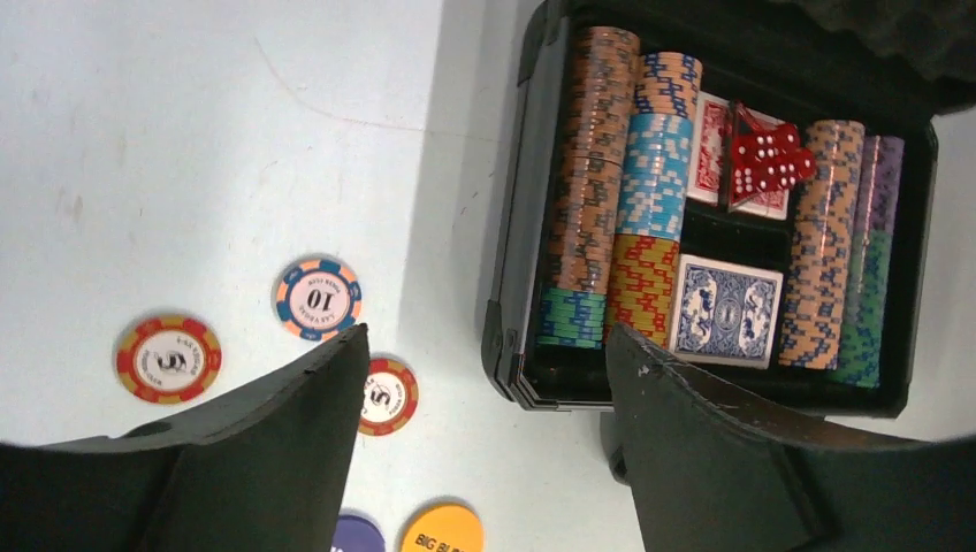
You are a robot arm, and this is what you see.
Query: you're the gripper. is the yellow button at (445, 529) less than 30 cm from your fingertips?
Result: yep
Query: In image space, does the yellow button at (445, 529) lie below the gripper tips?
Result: yep
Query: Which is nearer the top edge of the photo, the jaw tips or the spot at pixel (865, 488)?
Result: the jaw tips
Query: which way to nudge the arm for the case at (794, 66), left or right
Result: right
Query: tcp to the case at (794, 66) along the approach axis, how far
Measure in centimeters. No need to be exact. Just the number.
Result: 21
